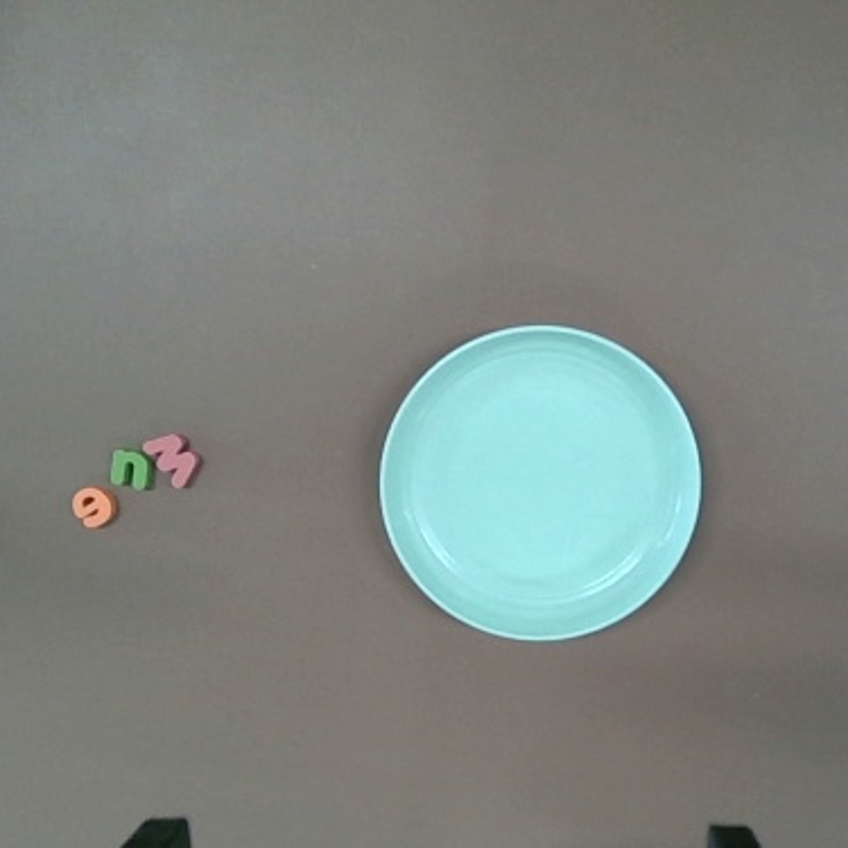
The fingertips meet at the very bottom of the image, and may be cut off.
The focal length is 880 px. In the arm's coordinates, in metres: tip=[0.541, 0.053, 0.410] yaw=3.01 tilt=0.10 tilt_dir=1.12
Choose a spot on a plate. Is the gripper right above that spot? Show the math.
Plate: at (541, 460)
Where the gripper would land: (511, 484)
Error right in the picture: about 0.020 m
Error up in the picture: about 0.015 m
Picture right, in the arm's axes = (cos(yaw), sin(yaw)) = (cos(3.01), sin(3.01)) = (-0.991, 0.131)
Picture up, in the arm's axes = (-sin(yaw), cos(yaw)) = (-0.131, -0.991)
Move = error right * picture right + error up * picture up = 0.020 * (-0.991, 0.131) + 0.015 * (-0.131, -0.991) = (-0.022, -0.012) m
Target = tip + move = (0.541, 0.053) + (-0.022, -0.012) = (0.519, 0.041) m
Distance to move = sqrt((-0.022)^2 + (-0.012)^2) = 0.025 m
Lined up (within 0.02 m)? 0.025 >= 0.02, so no
